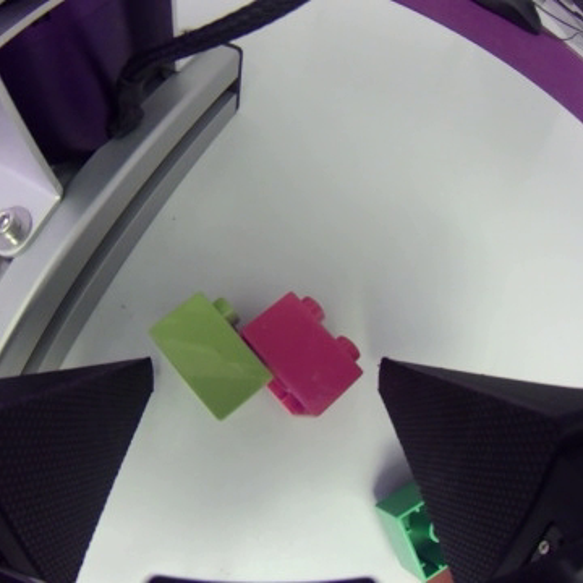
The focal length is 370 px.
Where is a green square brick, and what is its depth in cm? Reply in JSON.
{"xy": [211, 357], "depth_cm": 9.4}
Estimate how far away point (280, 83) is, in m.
0.18
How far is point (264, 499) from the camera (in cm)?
10.9
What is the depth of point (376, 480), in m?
0.12
